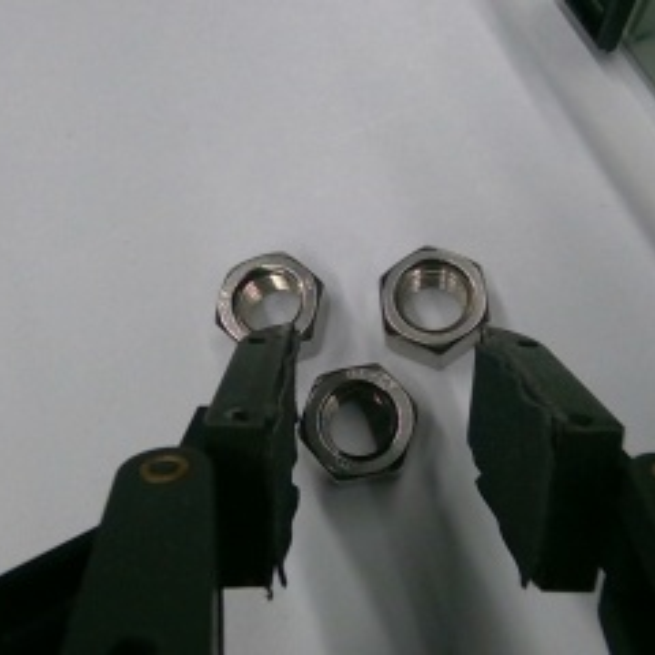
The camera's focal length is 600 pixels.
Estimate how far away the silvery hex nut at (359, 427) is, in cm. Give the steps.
True size ≈ 2.0 cm
Edge pixels: (349, 370), (368, 475)
Size in pixels = √((368 − 349)² + (475 − 370)²) = 107 px
Depth = focal length × true size ÷ size in pixels = 600 × 2.0 ÷ 107 = 11.2 cm
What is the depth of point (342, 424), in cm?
11.8
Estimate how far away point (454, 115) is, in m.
0.139
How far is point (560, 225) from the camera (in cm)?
12.7
